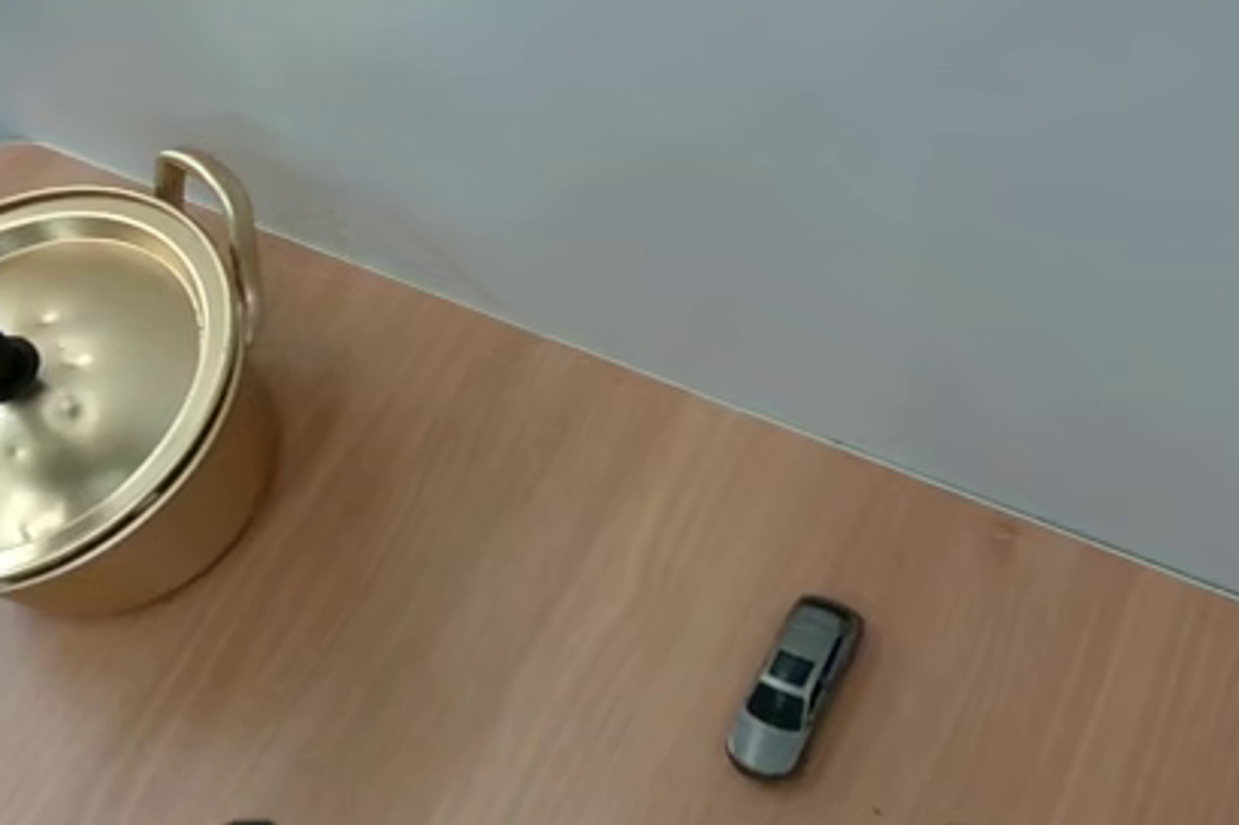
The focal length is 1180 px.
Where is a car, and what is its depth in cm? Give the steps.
Location: (796, 687)
Endpoints: (751, 778), (833, 600)
Apparent span = sqrt((833 - 751)^2 + (778 - 600)^2) = 196 px
True span: about 6.7 cm
Distance = focal length * true span / apparent span = 1180 * 6.7 / 196 = 40.3 cm
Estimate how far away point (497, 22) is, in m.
0.32
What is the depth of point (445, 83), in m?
0.36
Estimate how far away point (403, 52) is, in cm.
35.6
